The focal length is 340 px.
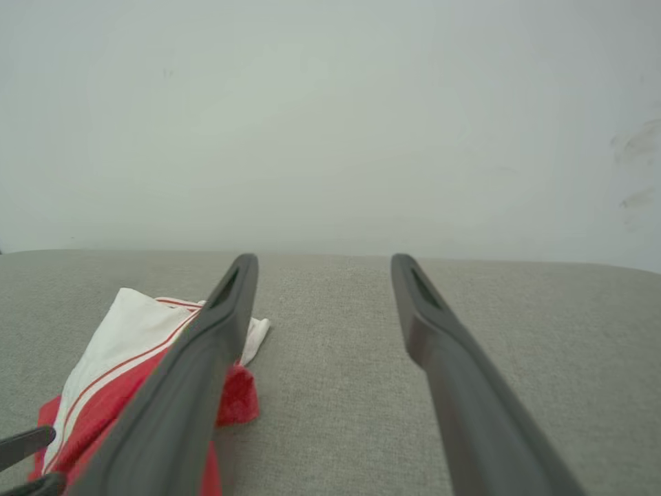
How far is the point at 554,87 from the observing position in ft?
1.586

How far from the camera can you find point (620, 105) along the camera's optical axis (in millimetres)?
481

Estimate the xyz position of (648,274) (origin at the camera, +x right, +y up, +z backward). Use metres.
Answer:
(0.397, -0.033, -0.414)

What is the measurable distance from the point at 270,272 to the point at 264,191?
0.245m

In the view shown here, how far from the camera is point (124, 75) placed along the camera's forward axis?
563 mm

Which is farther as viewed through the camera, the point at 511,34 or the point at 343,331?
the point at 511,34

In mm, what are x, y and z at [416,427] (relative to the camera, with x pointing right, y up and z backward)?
(59, -125, -234)

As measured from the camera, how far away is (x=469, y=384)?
6.7 centimetres

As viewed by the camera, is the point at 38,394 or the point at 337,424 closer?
the point at 337,424

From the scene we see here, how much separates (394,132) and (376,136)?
0.098 ft

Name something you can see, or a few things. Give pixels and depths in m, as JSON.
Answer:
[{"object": "pale wall", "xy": [322, 123], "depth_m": 0.553}, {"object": "garment", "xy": [107, 372], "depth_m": 0.202}]

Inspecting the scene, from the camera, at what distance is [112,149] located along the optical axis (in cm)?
63.4

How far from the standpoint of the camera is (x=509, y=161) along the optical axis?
0.539 metres

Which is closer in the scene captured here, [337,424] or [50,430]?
[50,430]

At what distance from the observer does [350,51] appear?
19.60 inches

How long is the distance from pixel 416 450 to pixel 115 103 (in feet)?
2.315

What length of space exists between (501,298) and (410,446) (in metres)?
0.202

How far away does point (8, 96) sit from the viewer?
61.4 cm
